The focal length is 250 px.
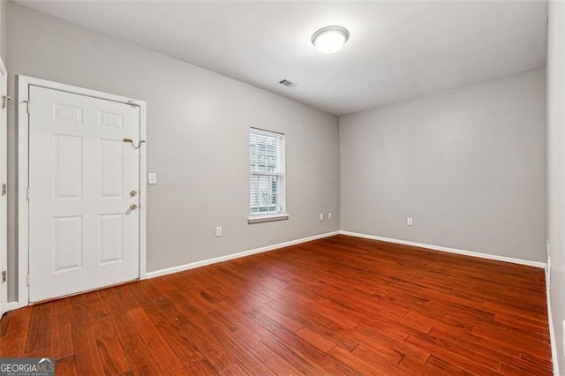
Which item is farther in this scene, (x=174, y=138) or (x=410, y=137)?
(x=410, y=137)

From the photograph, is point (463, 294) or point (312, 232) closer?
point (463, 294)

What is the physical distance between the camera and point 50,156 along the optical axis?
2.29 m

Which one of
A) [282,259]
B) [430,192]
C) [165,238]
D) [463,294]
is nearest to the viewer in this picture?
[463,294]

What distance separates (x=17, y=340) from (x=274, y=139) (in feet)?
12.1

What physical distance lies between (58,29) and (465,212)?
5554mm

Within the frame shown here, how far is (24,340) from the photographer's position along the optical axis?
5.58 feet

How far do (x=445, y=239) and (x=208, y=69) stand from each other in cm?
450

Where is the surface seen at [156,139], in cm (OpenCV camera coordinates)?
(-149, -58, 294)

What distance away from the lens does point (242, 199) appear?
3791 millimetres

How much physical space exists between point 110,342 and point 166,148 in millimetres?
2043

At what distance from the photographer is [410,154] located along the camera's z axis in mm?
4488

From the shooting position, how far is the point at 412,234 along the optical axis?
4.47 meters

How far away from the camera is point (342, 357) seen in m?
1.54

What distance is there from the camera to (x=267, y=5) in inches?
85.5

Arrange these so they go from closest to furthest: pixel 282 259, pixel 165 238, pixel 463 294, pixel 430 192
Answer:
1. pixel 463 294
2. pixel 165 238
3. pixel 282 259
4. pixel 430 192

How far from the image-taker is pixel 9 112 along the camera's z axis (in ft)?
6.95

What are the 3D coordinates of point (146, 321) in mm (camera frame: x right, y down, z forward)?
(-1075, 1054, 1950)

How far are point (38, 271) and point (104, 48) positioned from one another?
89.6 inches

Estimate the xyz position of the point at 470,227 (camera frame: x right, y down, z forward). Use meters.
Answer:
(2.91, 0.61, 3.83)

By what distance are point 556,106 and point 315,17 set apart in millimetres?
1904

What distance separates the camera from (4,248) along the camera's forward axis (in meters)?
2.05

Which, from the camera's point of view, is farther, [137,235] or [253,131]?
[253,131]
